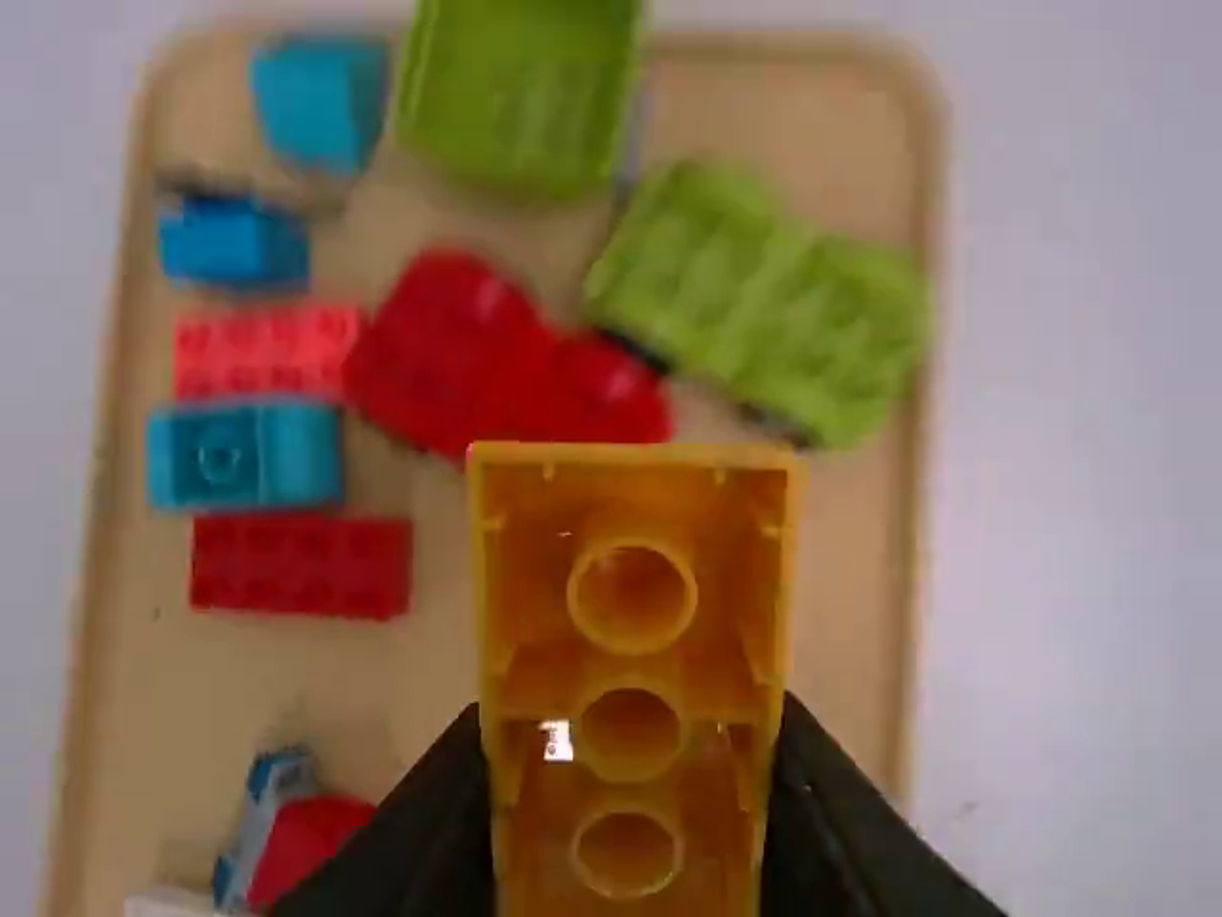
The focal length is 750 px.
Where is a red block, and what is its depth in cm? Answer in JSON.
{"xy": [277, 564], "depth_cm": 22.7}
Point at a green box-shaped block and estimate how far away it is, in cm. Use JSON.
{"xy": [516, 86], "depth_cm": 21.5}
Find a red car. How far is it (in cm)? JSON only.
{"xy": [461, 363], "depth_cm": 21.8}
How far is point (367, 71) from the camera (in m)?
0.236
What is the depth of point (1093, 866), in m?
0.226
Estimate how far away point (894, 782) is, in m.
0.230
